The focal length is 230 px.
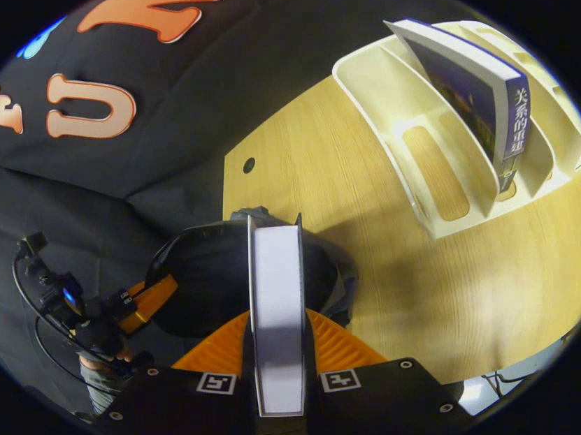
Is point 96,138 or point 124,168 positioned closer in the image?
point 96,138

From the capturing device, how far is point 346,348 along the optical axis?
9.1 centimetres

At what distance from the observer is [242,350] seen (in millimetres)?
91

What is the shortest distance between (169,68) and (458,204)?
645 millimetres

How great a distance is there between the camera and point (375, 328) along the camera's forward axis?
308 millimetres

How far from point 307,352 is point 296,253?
2.74 inches

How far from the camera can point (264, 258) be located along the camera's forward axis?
0.138 metres

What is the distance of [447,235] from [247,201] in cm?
51.3

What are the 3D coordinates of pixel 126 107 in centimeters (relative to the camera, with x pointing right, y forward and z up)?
(-42.6, 41.4, 34.6)

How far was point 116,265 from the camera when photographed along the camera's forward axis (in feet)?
2.611

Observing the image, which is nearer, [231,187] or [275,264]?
[275,264]

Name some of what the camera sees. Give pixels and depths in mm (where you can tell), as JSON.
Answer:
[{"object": "cream bookshelf", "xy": [380, 114], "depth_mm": 311}, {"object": "white book", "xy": [277, 295], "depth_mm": 129}, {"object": "wooden table", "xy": [450, 281], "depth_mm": 250}, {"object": "blue book", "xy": [478, 100]}]

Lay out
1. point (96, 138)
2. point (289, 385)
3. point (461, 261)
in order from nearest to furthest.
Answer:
point (289, 385), point (461, 261), point (96, 138)

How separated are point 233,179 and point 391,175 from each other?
514mm

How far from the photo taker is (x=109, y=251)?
76.9 centimetres

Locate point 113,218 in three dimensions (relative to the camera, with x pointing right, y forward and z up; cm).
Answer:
(-77.0, 76.7, 0.0)

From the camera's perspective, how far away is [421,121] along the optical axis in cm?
31.5

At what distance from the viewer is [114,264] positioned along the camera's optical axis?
0.788 metres
